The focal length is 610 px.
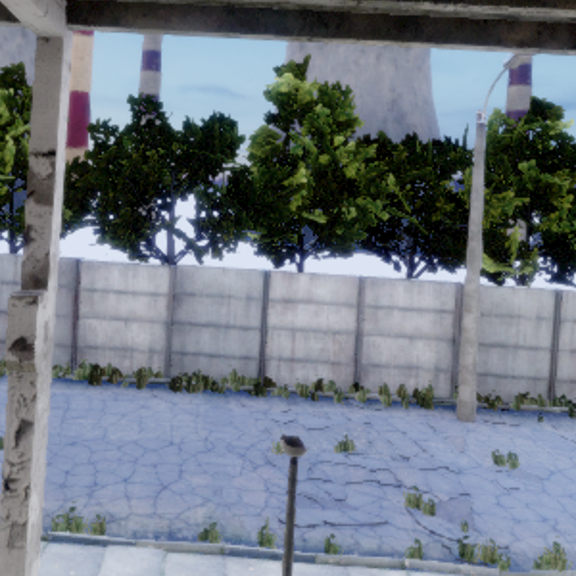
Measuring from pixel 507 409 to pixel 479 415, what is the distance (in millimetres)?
1348

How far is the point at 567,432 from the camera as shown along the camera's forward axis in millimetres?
19563

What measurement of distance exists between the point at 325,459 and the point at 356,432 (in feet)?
6.90

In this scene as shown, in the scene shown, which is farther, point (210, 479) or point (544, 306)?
point (544, 306)

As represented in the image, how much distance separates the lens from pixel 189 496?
510 inches

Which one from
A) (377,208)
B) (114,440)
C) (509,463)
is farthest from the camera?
(377,208)

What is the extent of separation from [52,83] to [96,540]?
8007mm

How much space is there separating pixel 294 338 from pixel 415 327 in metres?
3.84

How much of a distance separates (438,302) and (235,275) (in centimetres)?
650

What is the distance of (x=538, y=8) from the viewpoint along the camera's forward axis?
217 inches

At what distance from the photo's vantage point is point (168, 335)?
19766mm

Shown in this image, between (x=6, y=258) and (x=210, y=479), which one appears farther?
(x=6, y=258)

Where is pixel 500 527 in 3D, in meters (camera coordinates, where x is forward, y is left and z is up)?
(13.51, -3.87, -4.39)

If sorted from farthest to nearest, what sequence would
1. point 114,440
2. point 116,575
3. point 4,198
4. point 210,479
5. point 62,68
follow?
point 4,198 → point 114,440 → point 210,479 → point 116,575 → point 62,68

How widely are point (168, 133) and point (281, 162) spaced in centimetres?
468

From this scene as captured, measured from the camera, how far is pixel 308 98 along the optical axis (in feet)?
74.4

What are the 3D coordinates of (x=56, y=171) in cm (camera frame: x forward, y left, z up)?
(618, 249, 124)

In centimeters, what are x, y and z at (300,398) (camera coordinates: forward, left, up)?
(1993, -20, -321)

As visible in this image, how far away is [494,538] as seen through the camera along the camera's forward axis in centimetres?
1304

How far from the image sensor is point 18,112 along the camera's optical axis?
21116 millimetres

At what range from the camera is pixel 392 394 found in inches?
832

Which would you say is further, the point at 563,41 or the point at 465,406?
the point at 465,406

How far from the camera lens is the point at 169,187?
76.7ft
